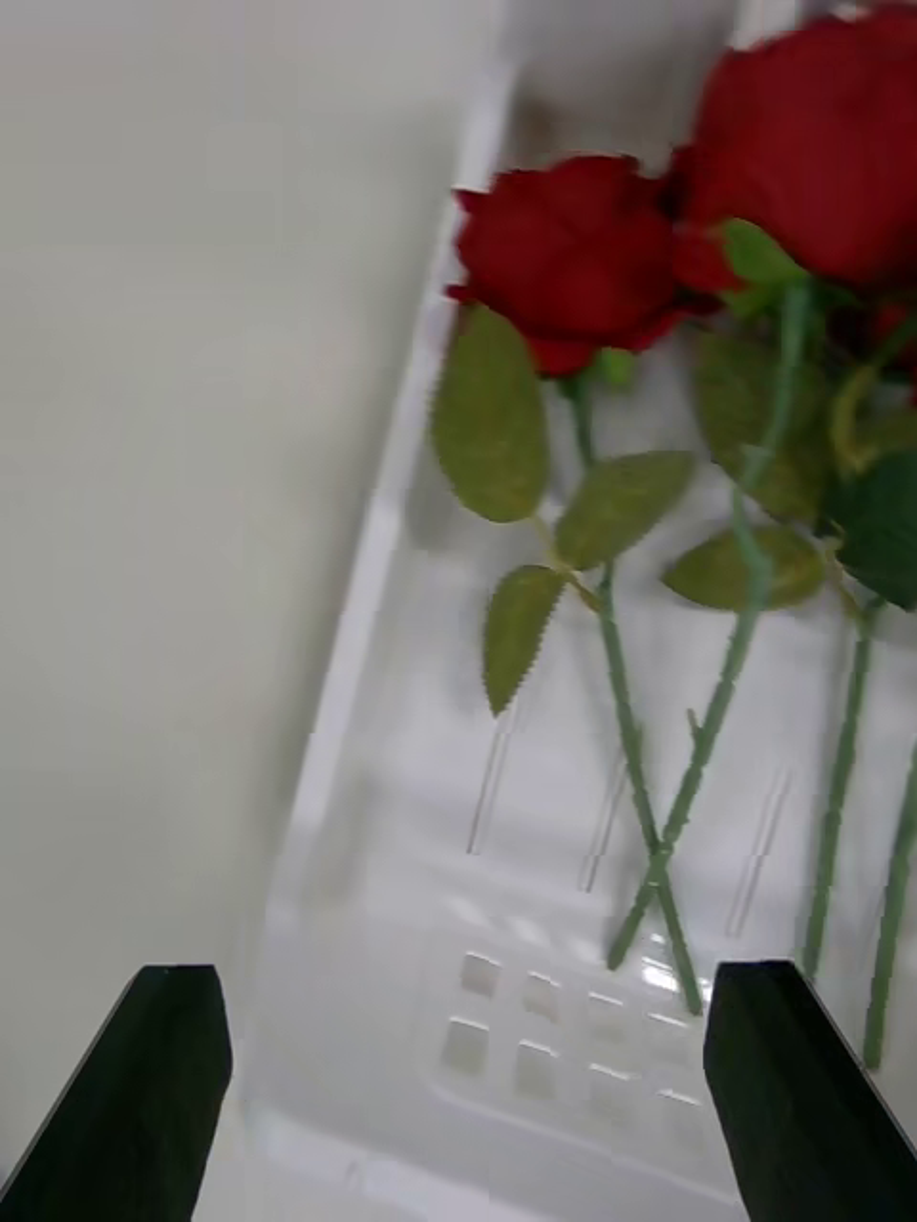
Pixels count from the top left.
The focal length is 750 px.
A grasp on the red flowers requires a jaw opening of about 6.4 centimeters.
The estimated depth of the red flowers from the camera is 21.8 centimeters.
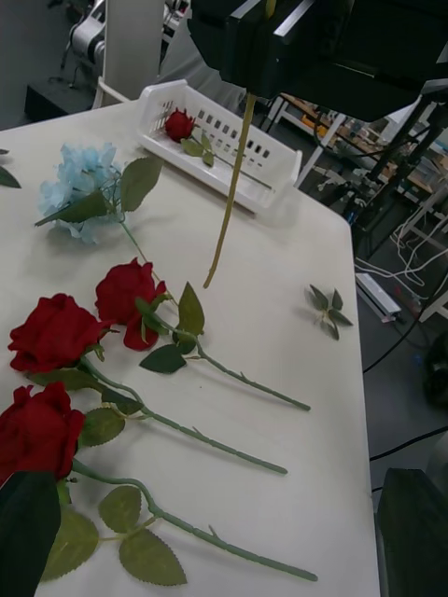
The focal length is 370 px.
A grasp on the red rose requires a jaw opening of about 6.4 centimeters.
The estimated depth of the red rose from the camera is 87.0 centimeters.
